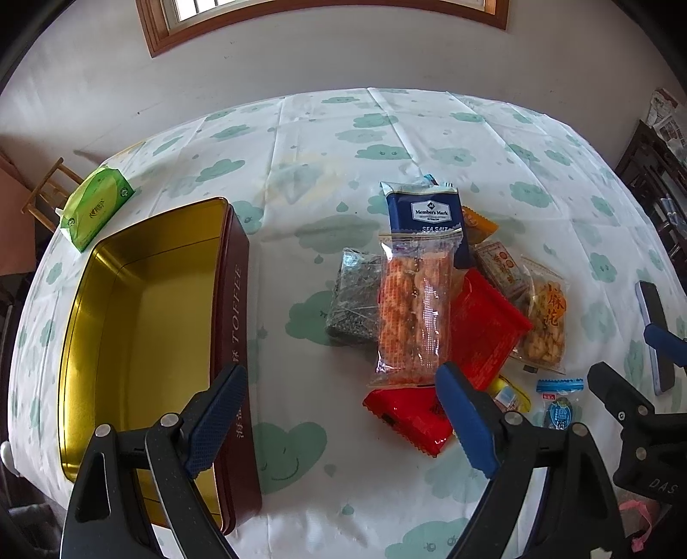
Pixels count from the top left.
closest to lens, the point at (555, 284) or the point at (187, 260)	the point at (555, 284)
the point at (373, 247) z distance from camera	21.5 centimetres
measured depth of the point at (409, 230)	16.9 centimetres
